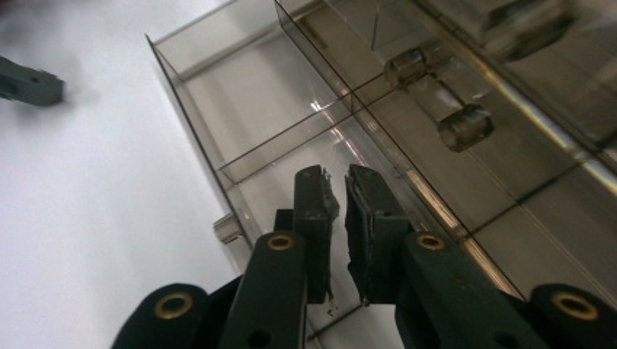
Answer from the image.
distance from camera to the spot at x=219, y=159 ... 5.9 inches.
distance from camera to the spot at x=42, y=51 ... 7.8 inches.
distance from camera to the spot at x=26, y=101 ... 6.6 inches.
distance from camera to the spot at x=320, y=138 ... 5.8 inches.
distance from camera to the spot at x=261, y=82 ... 6.6 inches.
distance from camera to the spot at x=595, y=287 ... 4.4 inches.
